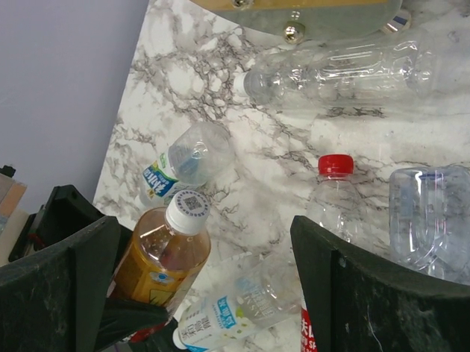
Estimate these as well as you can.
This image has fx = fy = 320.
Input: How far in the gripper's pointing direction does the bottle at pixel x=432, y=201 lie beyond the fingertips?
A: 101 mm
B: 20 mm
C: 58 mm
D: 34 mm
Output: C
Input: How far forward until the jaws are level with the blue label at pixel x=227, y=320?
A: 26 mm
B: 48 mm
Output: A
Input: Side of the bottle at pixel x=432, y=201 with respect to the end effector: left or right?
A: right
B: left
Output: A
Input: what sideways move puts the gripper in line with the blue label at pixel x=227, y=320? No need to be exact.
Output: 18 mm right.
